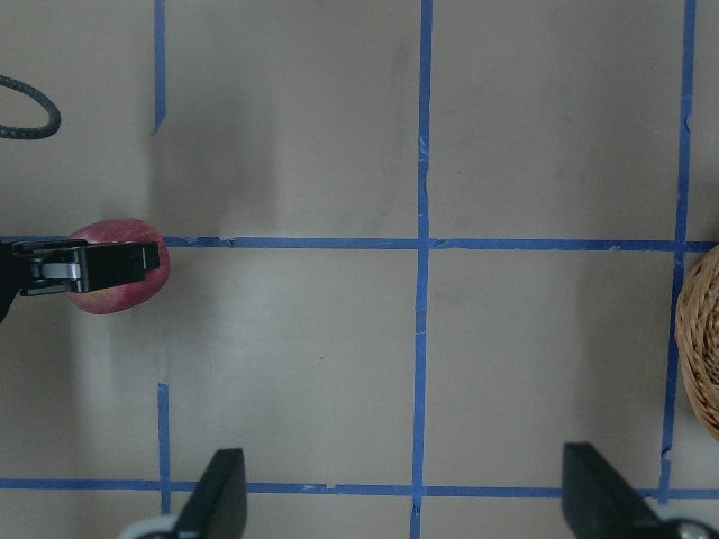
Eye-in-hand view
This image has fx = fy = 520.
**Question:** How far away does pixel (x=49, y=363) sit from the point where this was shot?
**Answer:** About 0.503 m.

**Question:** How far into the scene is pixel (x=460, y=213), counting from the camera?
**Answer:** 0.483 m, roughly.

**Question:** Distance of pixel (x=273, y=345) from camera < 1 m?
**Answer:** yes

